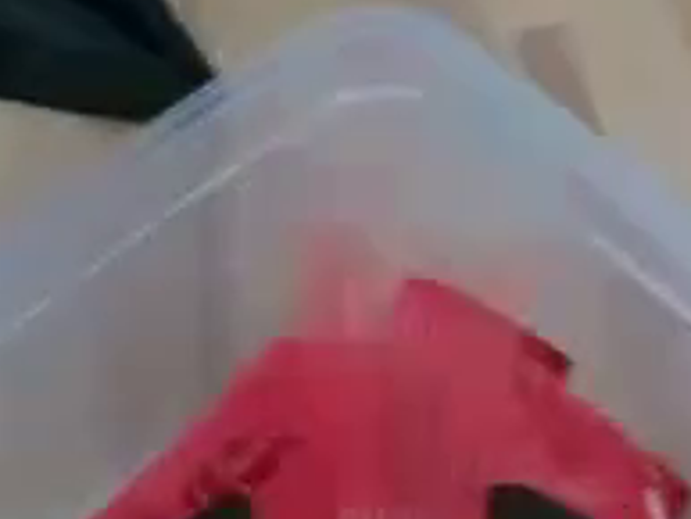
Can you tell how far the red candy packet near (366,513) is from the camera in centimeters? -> 24.2
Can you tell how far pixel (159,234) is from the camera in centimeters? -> 25.8
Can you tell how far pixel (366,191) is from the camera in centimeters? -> 27.8
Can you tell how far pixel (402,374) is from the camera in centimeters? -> 26.0
